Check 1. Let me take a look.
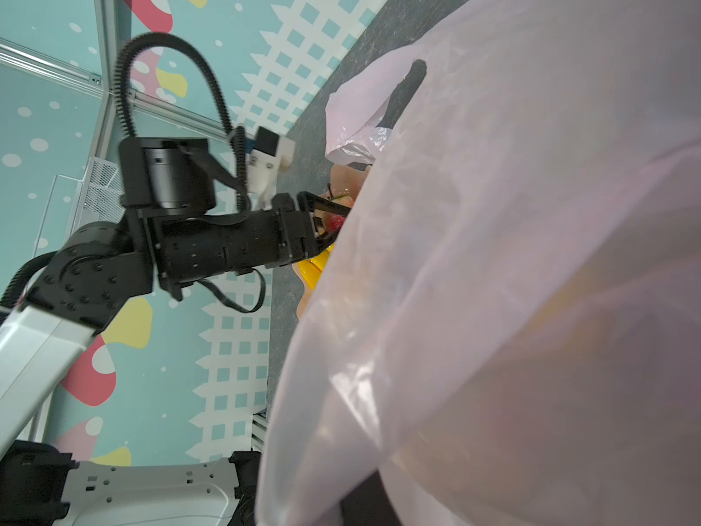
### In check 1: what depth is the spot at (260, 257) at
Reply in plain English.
From the lens, the spot at (260, 257) is about 12in away.

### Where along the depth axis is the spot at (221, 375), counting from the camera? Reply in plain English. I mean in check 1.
The spot at (221, 375) appears at a camera distance of 29in.

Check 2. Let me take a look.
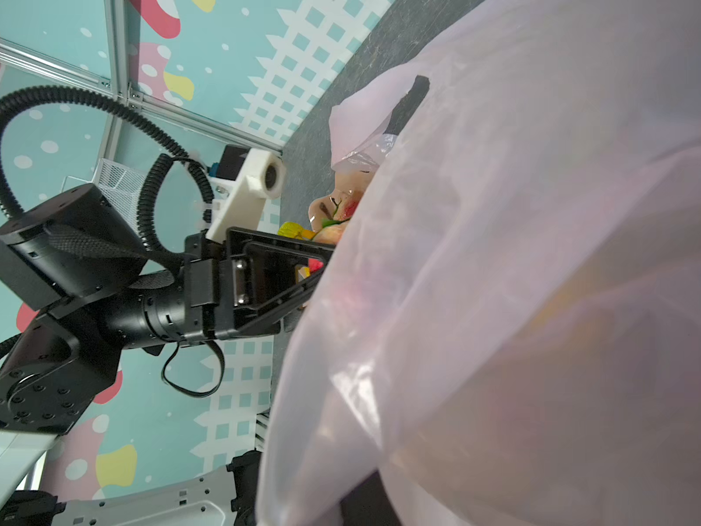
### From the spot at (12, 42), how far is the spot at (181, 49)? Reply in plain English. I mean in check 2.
The direct distance between the spot at (12, 42) and the spot at (181, 49) works out to 14in.

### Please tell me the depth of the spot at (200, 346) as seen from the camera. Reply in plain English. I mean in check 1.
Along the camera's viewing axis, the spot at (200, 346) is 28in out.

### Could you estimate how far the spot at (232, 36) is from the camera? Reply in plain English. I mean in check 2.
Relative to the camera, the spot at (232, 36) sits at a depth of 24in.

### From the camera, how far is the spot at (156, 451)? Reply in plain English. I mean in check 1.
The depth at the spot at (156, 451) is 25in.

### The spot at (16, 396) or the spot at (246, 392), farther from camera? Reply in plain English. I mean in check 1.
Comparing the spot at (16, 396) with the spot at (246, 392), the object at greater depth is the spot at (246, 392).

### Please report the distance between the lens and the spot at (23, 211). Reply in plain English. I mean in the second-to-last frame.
The distance between the lens and the spot at (23, 211) is 23in.

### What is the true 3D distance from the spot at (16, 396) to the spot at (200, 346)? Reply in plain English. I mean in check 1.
The Euclidean distance from the spot at (16, 396) to the spot at (200, 346) measures 20in.

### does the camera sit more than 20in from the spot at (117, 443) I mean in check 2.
Yep

